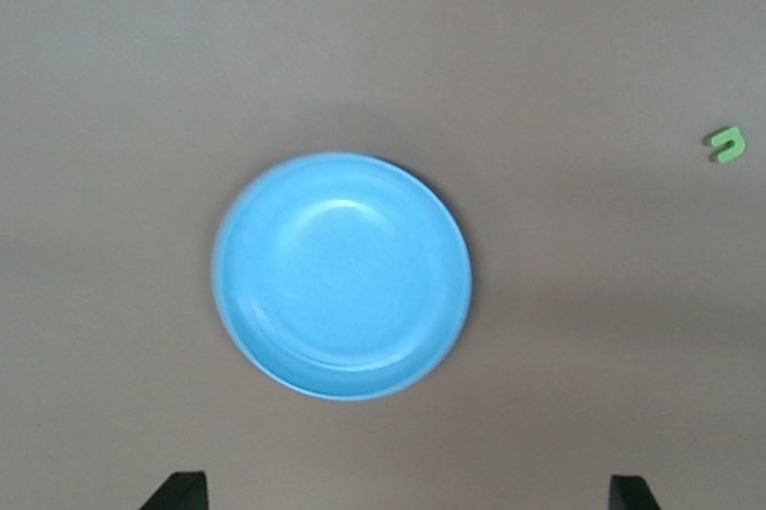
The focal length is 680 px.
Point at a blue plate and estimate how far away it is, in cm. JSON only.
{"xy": [342, 274], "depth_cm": 55.4}
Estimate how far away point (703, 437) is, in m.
0.595
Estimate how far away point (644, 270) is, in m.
0.562
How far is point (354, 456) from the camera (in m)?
0.595
